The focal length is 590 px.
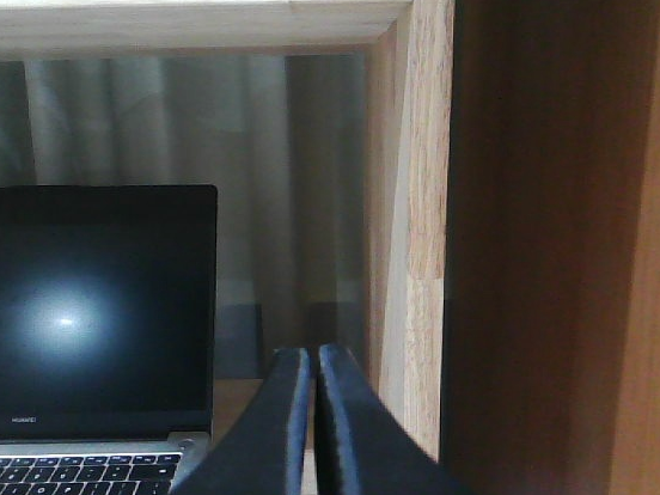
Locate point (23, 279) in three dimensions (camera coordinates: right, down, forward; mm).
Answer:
(-268, 28, 510)

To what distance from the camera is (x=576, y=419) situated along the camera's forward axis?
1.406 ft

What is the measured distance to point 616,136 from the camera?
0.378 meters

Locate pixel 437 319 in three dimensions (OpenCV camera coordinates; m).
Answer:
(0.056, 0.038, 0.313)

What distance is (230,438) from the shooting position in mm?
80

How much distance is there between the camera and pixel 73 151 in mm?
618

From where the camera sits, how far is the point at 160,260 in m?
0.538

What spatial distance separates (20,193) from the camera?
530 mm

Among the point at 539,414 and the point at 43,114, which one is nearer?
the point at 539,414

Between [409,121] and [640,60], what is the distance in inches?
6.12

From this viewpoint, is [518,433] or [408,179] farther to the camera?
[518,433]

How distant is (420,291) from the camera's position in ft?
1.005

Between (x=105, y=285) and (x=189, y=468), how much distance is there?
0.182 meters

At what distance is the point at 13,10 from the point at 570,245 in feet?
1.215

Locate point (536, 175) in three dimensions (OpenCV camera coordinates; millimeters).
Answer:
(165, -58, 482)

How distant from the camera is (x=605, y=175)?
15.28 inches

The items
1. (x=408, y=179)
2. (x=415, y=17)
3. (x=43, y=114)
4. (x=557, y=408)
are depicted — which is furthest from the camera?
(x=43, y=114)

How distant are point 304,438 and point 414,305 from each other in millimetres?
241

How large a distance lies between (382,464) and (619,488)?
317 millimetres

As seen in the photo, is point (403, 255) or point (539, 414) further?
point (539, 414)

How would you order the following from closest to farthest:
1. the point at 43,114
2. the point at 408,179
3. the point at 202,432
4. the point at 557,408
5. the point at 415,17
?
1. the point at 415,17
2. the point at 408,179
3. the point at 557,408
4. the point at 202,432
5. the point at 43,114

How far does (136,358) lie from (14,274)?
0.128 metres

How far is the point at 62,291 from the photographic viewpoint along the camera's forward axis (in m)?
0.508
